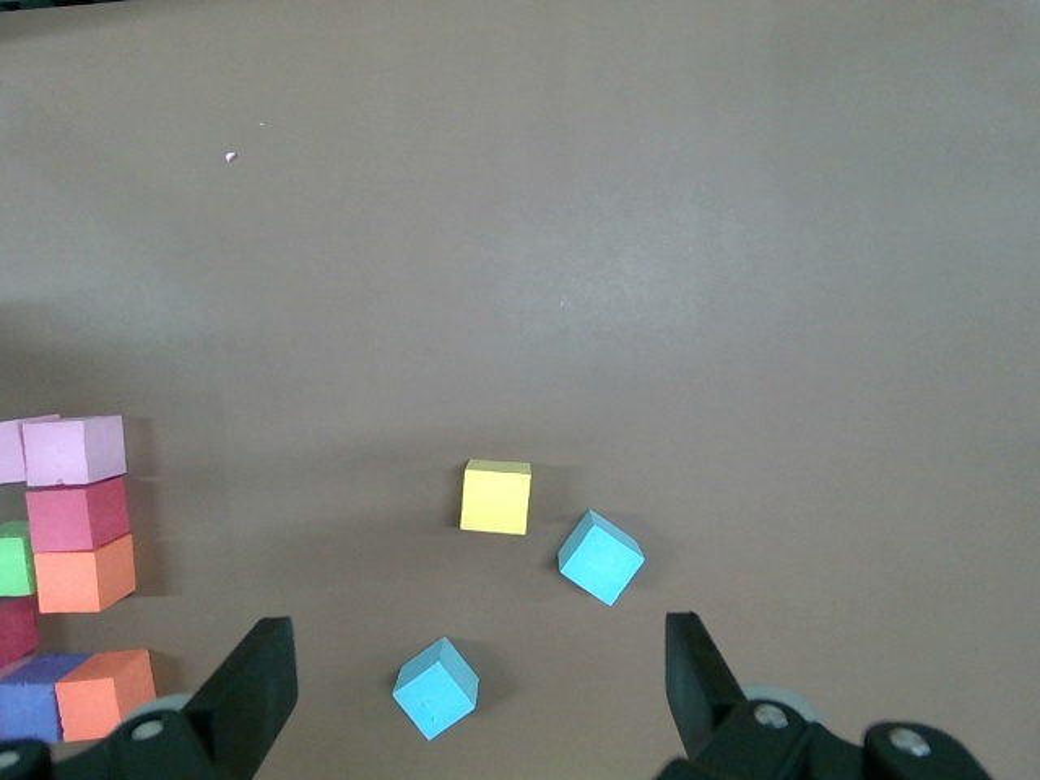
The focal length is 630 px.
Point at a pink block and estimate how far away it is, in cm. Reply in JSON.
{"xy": [77, 450], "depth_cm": 59.1}
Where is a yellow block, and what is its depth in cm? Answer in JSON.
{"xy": [496, 486], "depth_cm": 59.8}
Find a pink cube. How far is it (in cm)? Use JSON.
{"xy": [12, 450], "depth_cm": 58.2}
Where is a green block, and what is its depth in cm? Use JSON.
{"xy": [12, 532], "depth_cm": 62.9}
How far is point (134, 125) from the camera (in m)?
0.632
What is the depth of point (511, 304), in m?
0.644
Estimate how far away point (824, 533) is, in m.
0.661
